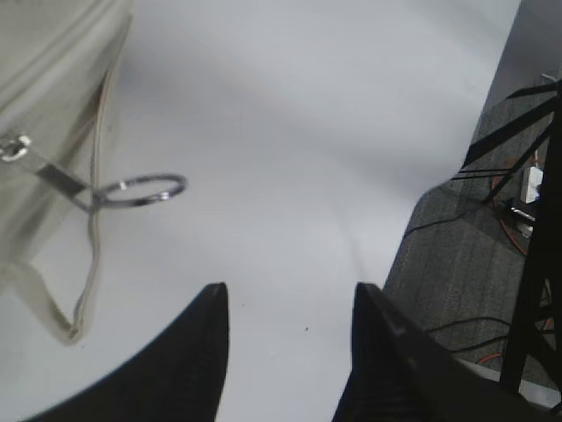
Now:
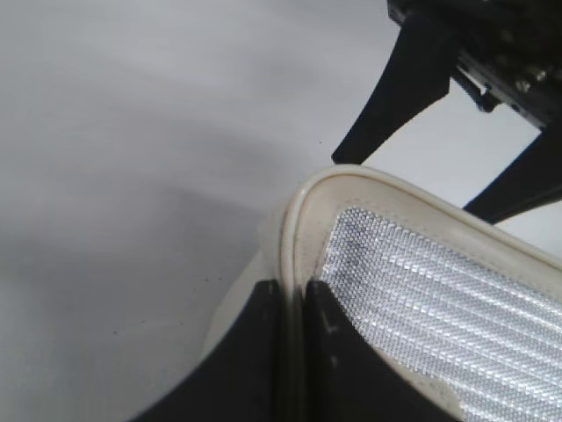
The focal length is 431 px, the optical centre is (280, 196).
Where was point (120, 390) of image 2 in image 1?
out of view
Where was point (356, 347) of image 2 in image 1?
on the gripper
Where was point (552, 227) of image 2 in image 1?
[329, 58]
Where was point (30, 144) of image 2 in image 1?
out of view
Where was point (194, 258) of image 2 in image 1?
out of view
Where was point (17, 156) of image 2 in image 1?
out of view
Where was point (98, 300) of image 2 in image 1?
out of view
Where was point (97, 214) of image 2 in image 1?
out of view
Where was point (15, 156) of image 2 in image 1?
out of view
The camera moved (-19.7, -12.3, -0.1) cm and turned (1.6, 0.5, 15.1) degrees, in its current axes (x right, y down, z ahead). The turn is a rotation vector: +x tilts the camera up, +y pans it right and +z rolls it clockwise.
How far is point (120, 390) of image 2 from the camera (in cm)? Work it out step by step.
In image 1: out of view, so can't triangulate
Depth ≈ 21.5 cm
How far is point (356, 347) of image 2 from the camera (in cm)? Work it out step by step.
In image 1: it moves with the camera, so can't triangulate
Depth ≈ 8.4 cm
